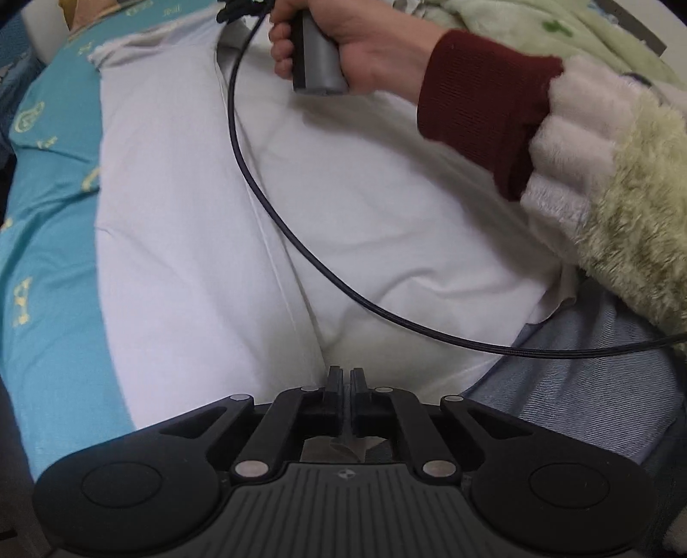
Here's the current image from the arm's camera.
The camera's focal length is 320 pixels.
Question: How far is point (476,177) from me, looking through this camera? Give it in inches. Round it. Answer in JSON.
Answer: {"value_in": 9}

Question: Where along the depth axis is point (314,204), counting from the camera? Give it in inches. Round it. Answer in JSON.
Answer: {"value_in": 9}

Question: Farther one, point (556,442) or point (115,127)? Answer in JSON.
Answer: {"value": "point (115,127)"}

Question: Could you estimate how far point (83,312) is from the camera? Give it in inches. Round it. Answer in JSON.
Answer: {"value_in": 8}

